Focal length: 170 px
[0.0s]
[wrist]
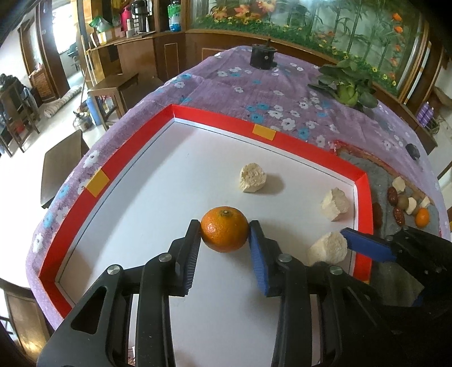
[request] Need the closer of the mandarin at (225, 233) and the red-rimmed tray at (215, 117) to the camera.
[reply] mandarin
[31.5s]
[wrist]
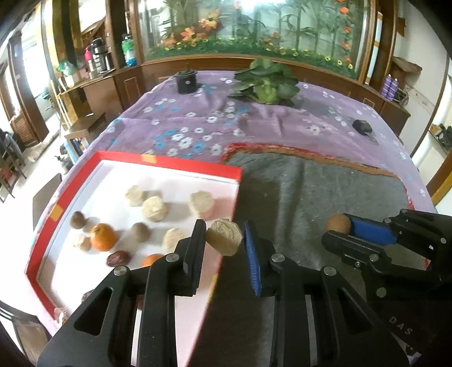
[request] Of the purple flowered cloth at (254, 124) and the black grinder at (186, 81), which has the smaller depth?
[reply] purple flowered cloth
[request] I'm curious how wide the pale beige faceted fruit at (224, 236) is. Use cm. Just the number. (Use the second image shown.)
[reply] 2.5
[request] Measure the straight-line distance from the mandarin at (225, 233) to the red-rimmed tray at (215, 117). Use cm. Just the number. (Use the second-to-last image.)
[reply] 14.2
